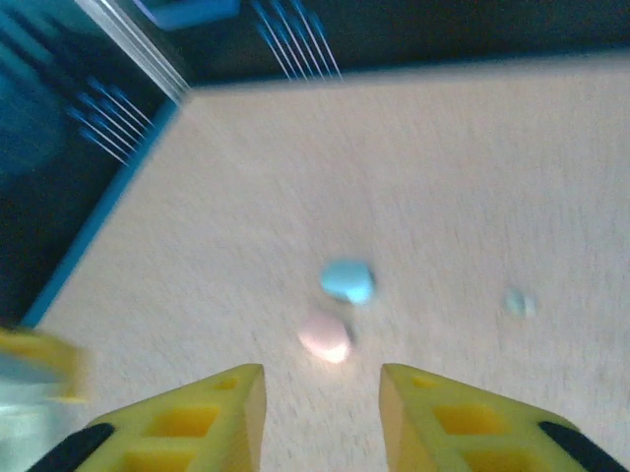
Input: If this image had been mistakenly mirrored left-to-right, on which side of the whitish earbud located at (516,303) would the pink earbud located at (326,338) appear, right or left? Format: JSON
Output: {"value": "right"}
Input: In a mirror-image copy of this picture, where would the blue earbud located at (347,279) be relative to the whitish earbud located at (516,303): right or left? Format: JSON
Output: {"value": "right"}
